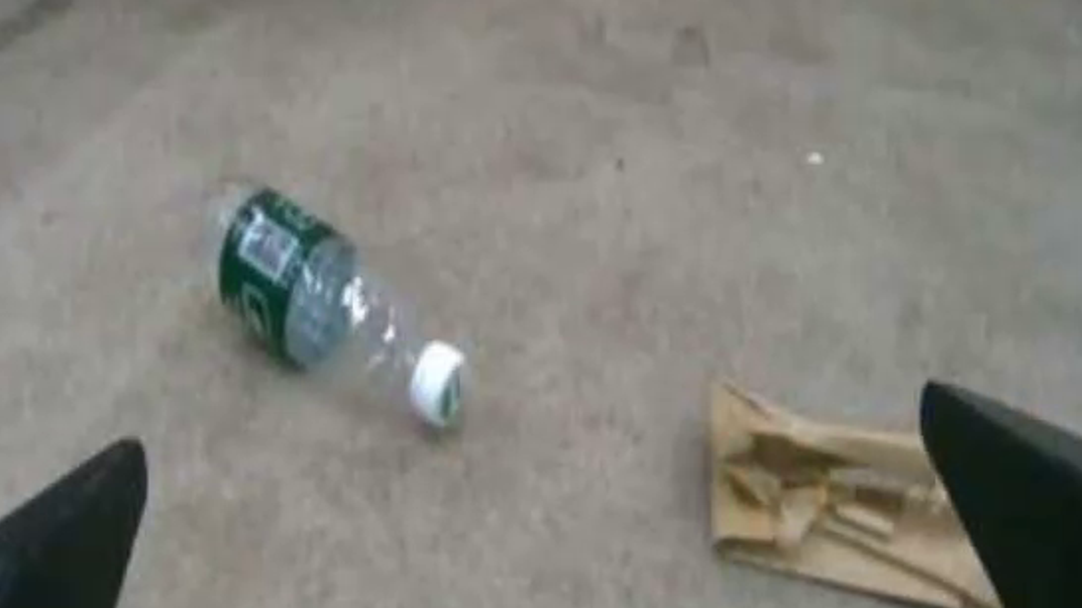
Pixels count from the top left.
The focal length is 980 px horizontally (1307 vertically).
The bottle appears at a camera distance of 52.8 cm.
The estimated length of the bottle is 16.9 cm.
